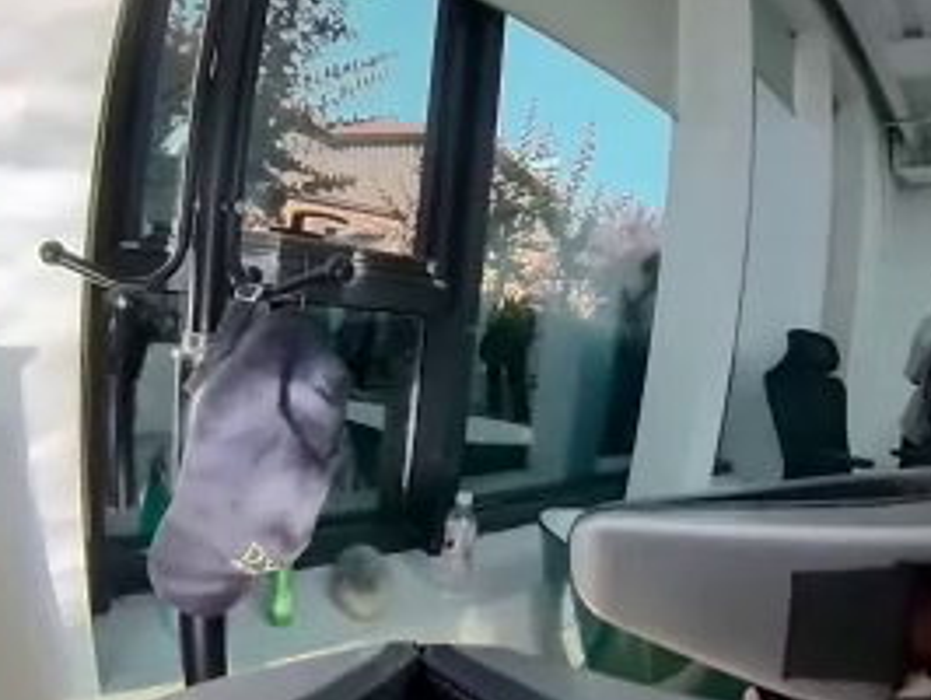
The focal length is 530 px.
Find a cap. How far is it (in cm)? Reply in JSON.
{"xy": [250, 474], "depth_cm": 37.1}
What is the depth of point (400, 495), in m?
1.305
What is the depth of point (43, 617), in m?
0.599
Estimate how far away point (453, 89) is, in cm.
111.4
